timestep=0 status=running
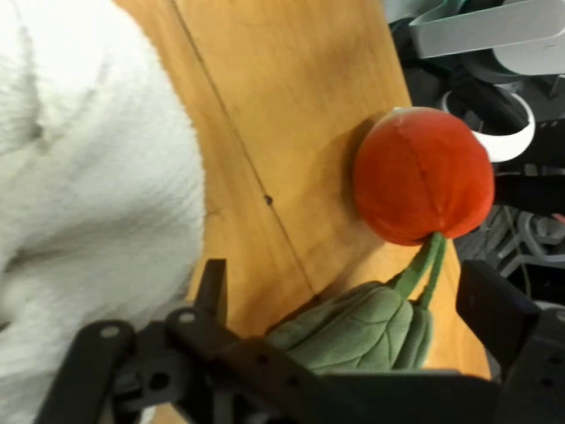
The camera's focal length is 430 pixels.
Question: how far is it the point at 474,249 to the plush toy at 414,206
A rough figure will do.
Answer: 214 cm

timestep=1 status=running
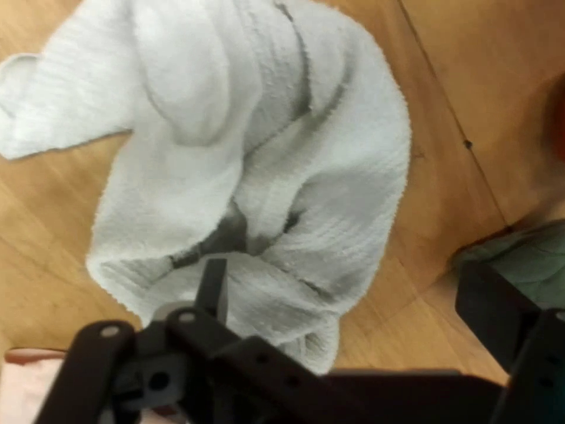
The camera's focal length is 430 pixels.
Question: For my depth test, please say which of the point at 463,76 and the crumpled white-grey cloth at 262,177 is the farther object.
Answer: the point at 463,76

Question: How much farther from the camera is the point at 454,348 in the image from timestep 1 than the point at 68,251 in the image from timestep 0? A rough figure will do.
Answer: 20 cm

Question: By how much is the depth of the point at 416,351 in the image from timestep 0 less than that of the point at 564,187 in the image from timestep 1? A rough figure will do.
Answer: 7 cm

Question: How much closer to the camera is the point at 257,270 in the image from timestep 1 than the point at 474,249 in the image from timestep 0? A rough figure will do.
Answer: 197 cm

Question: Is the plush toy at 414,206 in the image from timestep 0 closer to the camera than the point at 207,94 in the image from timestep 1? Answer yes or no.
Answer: no

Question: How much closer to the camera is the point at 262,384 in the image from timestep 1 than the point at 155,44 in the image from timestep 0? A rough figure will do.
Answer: 9 cm

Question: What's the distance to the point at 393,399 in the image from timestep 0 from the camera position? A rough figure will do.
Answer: 9 cm

